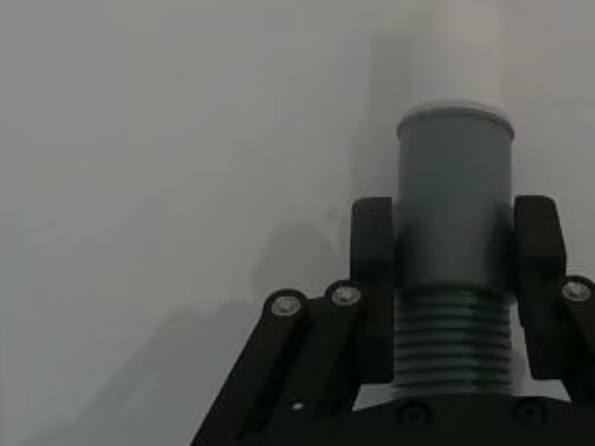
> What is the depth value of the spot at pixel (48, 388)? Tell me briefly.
The estimated depth of the spot at pixel (48, 388) from the camera is 18.5 cm.
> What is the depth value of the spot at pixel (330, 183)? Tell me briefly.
The estimated depth of the spot at pixel (330, 183) from the camera is 19.0 cm.
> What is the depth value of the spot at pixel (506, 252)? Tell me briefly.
The estimated depth of the spot at pixel (506, 252) from the camera is 15.7 cm.
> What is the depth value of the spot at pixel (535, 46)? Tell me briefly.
The estimated depth of the spot at pixel (535, 46) from the camera is 18.5 cm.
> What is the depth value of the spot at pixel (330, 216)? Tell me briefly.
The estimated depth of the spot at pixel (330, 216) from the camera is 18.8 cm.
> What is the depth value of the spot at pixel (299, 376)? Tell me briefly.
The estimated depth of the spot at pixel (299, 376) from the camera is 13.3 cm.
